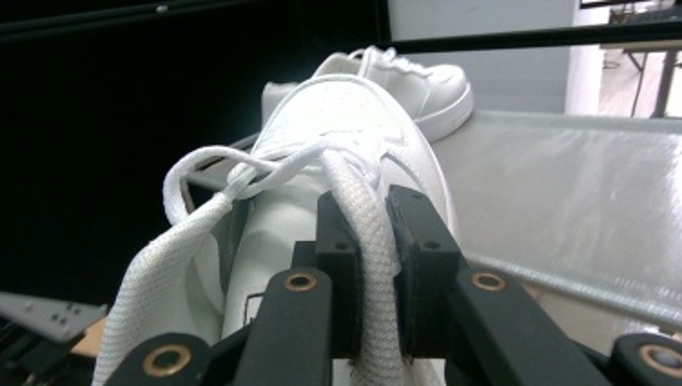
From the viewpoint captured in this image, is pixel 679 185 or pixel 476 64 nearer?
pixel 679 185

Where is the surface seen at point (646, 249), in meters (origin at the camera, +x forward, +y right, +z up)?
(0.219, 0.170, -0.031)

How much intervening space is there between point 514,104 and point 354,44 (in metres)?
0.717

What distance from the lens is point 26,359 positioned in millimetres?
304

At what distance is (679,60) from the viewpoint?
51.44 inches

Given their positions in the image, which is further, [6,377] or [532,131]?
[532,131]

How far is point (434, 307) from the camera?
78 mm

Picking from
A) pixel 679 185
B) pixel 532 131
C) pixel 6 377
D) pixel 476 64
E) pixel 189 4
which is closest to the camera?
pixel 679 185

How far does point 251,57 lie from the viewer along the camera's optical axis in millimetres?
1360

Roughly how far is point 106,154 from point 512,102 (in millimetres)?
1492

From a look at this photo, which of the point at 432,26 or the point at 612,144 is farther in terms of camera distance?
the point at 432,26

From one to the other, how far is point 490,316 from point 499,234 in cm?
20.2

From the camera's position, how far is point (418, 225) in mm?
85

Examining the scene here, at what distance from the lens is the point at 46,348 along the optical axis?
31.0cm

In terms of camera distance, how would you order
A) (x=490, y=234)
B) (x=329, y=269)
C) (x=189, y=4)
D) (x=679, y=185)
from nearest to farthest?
1. (x=329, y=269)
2. (x=490, y=234)
3. (x=679, y=185)
4. (x=189, y=4)

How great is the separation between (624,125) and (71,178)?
3.566 feet

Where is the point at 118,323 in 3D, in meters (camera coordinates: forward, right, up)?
(0.083, -0.047, -0.028)

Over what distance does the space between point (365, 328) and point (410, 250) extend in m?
0.019

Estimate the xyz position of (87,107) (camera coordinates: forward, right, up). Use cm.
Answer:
(95.5, -62.1, 21.0)

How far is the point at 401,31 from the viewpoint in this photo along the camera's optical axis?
1.829m

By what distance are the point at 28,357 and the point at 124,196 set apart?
838 mm

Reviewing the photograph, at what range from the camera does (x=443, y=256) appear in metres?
0.076

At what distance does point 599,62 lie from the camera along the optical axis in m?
1.876
